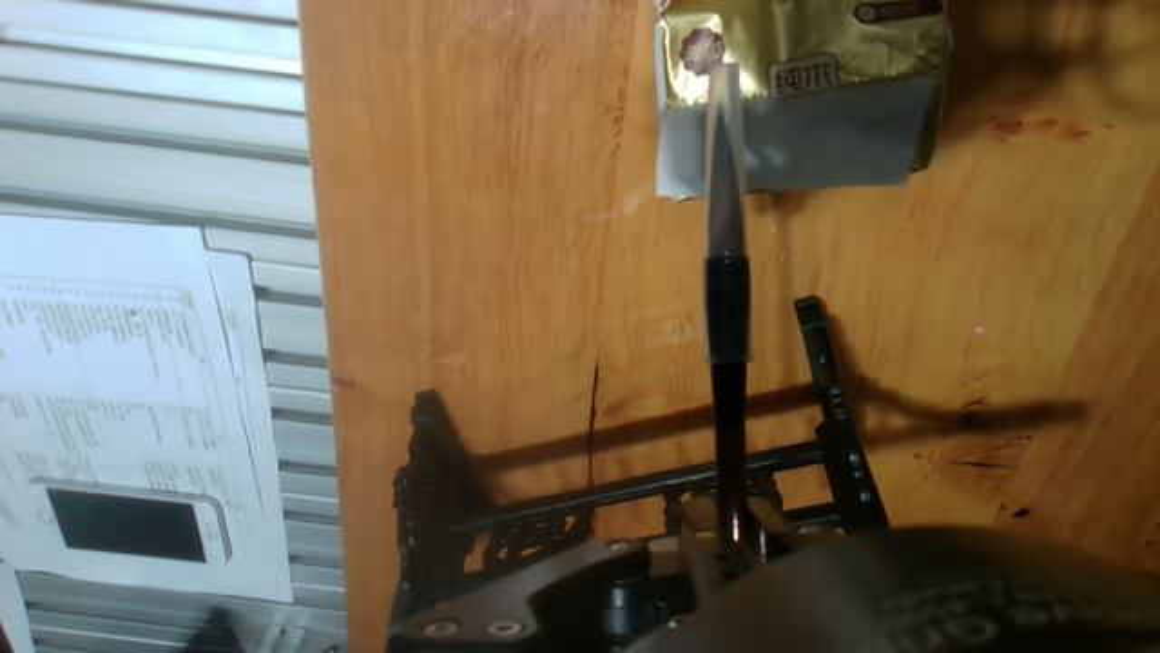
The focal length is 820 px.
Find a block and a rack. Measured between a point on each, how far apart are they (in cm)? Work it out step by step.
Block: pixel (796, 91), depth ≈ 35.4 cm
Rack: pixel (624, 490), depth ≈ 45.8 cm
Offset in the image plane ≈ 20.5 cm
Depth offset = 45.8 - 35.4 = 10.4 cm
Total distance = √(offset in the image plane² + depth offset²) = √(20.5² + 10.4²) = 23.0 cm
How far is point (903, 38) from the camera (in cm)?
34.1
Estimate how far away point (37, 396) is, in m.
0.55
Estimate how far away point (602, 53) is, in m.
0.41
